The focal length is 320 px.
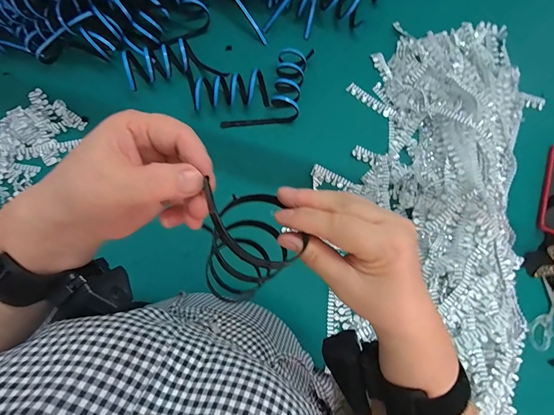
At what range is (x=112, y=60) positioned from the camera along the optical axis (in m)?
0.609

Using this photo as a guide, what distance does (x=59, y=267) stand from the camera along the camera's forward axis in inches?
8.96

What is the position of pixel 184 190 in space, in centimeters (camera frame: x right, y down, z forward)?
(-5.2, -0.9, 17.9)

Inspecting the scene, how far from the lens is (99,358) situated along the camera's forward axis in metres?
0.193

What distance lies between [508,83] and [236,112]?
0.487 metres

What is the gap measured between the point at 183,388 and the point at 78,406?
0.057m

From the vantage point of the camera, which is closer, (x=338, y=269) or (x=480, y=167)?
(x=338, y=269)

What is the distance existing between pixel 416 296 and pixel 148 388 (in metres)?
0.178

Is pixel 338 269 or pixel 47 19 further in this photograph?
pixel 47 19

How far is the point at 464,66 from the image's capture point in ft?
1.893

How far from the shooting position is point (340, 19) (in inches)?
24.25

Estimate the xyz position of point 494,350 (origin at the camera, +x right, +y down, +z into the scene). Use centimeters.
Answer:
(30.4, 20.0, 44.8)

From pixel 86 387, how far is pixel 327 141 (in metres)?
0.491

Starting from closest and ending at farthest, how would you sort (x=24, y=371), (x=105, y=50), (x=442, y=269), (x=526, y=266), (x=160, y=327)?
(x=24, y=371) < (x=160, y=327) < (x=442, y=269) < (x=526, y=266) < (x=105, y=50)

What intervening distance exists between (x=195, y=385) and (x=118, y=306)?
0.269 ft

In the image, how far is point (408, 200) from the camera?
51.8 cm

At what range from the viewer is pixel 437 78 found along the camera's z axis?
22.36 inches

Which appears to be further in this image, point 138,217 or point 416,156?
point 416,156

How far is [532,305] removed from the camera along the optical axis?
0.509m

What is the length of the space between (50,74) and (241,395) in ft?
2.243

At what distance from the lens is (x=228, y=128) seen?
57.4 centimetres

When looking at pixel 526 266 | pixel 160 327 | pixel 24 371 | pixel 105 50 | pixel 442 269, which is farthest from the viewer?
pixel 105 50

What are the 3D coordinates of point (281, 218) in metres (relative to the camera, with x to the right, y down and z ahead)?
(0.003, 0.007, 0.213)
